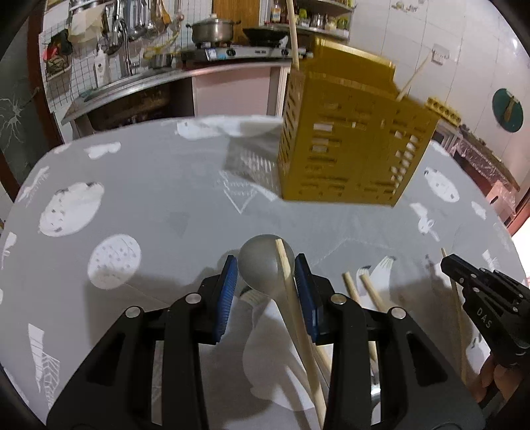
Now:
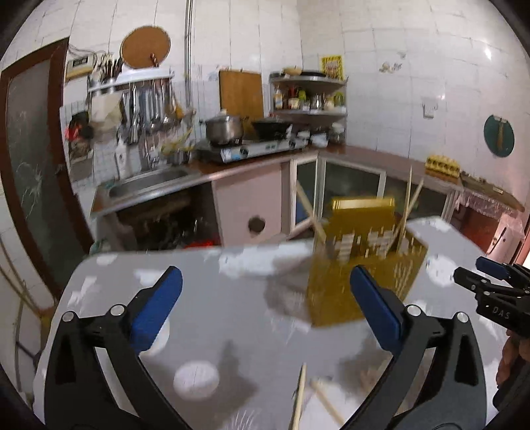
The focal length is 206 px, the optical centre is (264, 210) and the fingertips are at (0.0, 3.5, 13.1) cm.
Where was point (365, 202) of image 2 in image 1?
[358, 50]
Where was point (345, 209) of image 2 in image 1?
[332, 46]
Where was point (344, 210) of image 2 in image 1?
[330, 46]
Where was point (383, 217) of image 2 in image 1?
[379, 77]
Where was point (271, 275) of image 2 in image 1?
[236, 137]
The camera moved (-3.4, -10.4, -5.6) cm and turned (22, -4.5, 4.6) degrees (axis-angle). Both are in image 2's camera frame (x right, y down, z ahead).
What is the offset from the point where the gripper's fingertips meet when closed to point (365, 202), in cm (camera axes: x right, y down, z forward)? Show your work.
Match in image 1: (358, 50)
Lens distortion: too large to triangulate
Estimated depth ≈ 26.1 cm
Right of the camera ≈ 14.0 cm
Down from the camera ≈ -1.2 cm
From the fingertips = (right, down, depth) − fingertips = (14.0, -1.2, 26.1) − (0.0, 3.5, 13.1) = (14.0, -4.7, 13.0) cm
Between the fingers? no
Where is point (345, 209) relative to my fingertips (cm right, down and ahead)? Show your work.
Match in image 1: (332, 46)
Lens distortion: too large to triangulate
Estimated depth ≈ 25.6 cm
Right of the camera ≈ 10.6 cm
Down from the camera ≈ -0.2 cm
From the fingertips = (right, down, depth) − fingertips = (10.6, -0.2, 25.6) − (0.0, 3.5, 13.1) = (10.6, -3.7, 12.5) cm
Between the fingers? no
